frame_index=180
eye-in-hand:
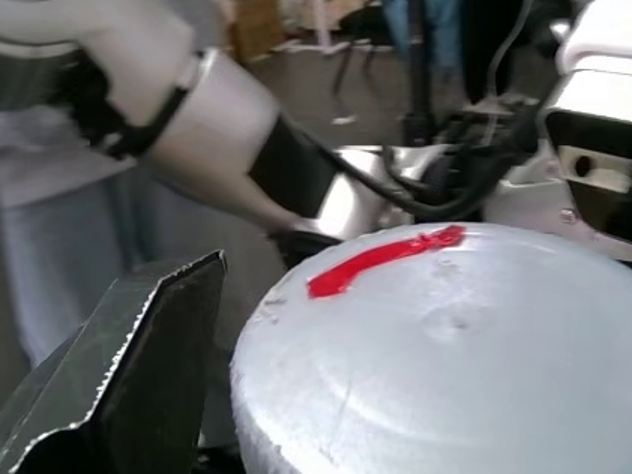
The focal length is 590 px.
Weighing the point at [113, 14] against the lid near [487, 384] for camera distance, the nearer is the lid near [487, 384].
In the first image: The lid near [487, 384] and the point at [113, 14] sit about 22.5 centimeters from each other.
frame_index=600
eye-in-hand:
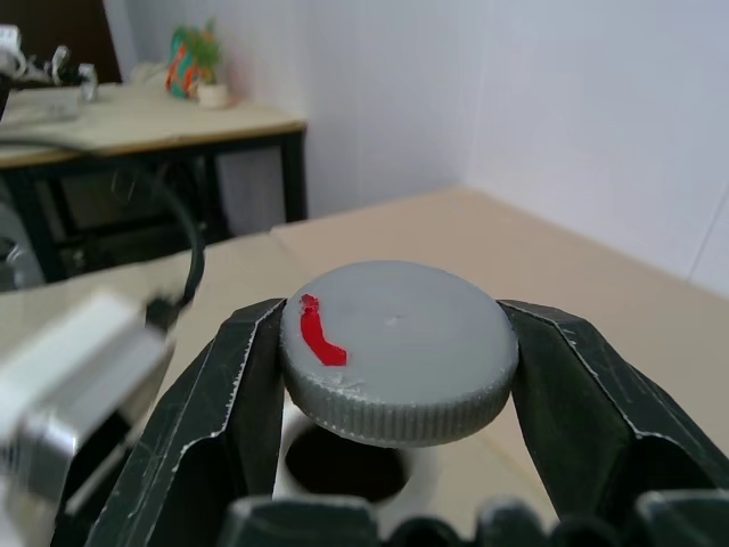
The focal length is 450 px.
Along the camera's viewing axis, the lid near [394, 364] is 8.1 centimeters out.
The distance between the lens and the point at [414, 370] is 8.0 centimeters.
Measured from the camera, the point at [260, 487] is 7.1 centimeters away.
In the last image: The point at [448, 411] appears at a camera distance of 7.5 centimeters.
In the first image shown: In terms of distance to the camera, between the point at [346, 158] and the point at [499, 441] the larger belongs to the point at [346, 158].
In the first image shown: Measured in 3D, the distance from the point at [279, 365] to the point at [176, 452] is 2.2 centimeters.
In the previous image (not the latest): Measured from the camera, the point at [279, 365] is 6.9 centimeters away.
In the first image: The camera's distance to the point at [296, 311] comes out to 7.8 centimeters.
